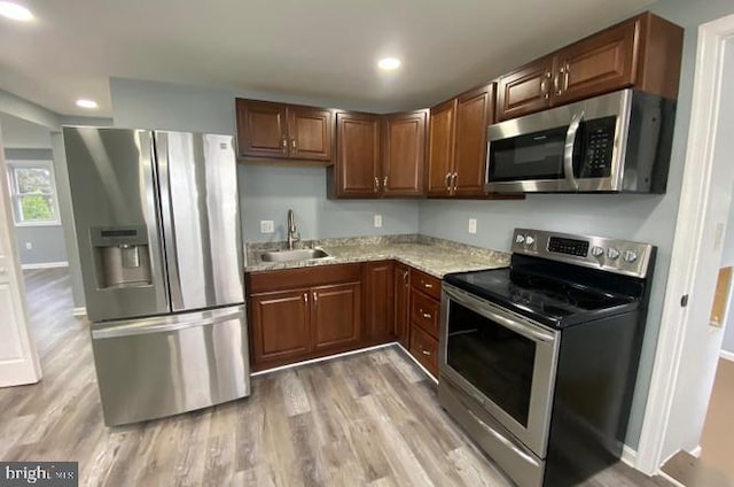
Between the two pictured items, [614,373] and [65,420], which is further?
[65,420]

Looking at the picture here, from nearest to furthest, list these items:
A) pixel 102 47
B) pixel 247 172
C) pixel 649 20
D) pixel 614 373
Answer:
pixel 649 20, pixel 614 373, pixel 102 47, pixel 247 172

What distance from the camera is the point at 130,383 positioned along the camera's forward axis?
6.46ft

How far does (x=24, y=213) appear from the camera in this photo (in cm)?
611

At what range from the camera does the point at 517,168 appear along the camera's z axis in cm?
184

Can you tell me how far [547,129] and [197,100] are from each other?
2643mm

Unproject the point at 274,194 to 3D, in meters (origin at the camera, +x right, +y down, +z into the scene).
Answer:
(-0.88, -0.46, 2.97)

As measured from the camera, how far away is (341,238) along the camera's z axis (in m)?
3.27

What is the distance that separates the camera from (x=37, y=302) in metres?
4.26

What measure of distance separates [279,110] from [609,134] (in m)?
2.24

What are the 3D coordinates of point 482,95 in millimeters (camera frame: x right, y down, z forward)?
(784, -1002, 2123)

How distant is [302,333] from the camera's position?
8.58 feet

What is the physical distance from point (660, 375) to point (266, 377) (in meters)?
2.55

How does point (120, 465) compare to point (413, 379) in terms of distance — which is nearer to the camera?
point (120, 465)

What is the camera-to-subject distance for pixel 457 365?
1.98 meters

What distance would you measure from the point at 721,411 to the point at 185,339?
12.4 feet

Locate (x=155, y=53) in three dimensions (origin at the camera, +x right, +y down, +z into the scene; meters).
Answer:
(-1.38, -1.24, 2.04)

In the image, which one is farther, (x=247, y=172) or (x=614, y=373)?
(x=247, y=172)

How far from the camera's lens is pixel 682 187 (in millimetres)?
1441

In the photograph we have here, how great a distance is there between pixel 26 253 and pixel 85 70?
617 centimetres

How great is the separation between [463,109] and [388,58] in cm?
66

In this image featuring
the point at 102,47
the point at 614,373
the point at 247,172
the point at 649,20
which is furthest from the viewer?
the point at 247,172

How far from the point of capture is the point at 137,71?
232cm
